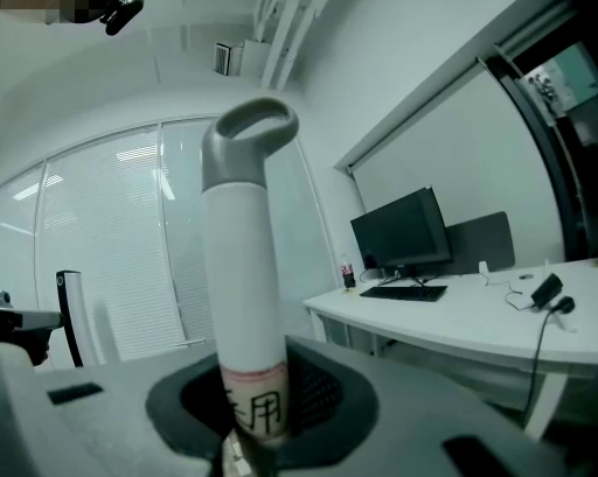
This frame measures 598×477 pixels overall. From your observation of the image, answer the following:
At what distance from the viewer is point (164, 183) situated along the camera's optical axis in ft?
3.126

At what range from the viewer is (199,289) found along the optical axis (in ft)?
3.073

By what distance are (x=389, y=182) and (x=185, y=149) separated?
150.2 cm

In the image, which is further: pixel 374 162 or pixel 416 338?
pixel 374 162

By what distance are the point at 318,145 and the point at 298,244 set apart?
3.073ft

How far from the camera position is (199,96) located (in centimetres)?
115.8

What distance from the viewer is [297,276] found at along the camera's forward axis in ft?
3.990

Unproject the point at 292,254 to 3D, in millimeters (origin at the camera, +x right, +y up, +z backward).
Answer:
(-44, -114, -1233)

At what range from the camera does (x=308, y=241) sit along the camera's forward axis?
4.280 ft

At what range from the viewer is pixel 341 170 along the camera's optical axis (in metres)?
1.557

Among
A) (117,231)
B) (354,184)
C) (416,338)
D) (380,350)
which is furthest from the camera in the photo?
(354,184)

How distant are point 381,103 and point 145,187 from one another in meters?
1.624

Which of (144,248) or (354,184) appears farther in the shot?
(354,184)

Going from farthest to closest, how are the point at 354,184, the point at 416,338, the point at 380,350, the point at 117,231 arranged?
the point at 354,184 → the point at 380,350 → the point at 117,231 → the point at 416,338

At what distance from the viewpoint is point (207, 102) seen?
1.177 meters

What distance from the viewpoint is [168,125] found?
1.022 meters

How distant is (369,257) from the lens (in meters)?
1.178

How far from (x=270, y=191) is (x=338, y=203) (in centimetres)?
56.8

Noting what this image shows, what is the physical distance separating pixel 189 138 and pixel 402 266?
65.91 inches

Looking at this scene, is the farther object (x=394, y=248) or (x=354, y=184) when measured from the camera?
(x=354, y=184)

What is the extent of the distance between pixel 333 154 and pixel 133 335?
200.1cm

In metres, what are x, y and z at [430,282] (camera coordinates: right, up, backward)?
(0.672, -0.210, -0.796)

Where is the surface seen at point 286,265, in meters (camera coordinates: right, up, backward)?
(-0.083, -0.185, -1.202)
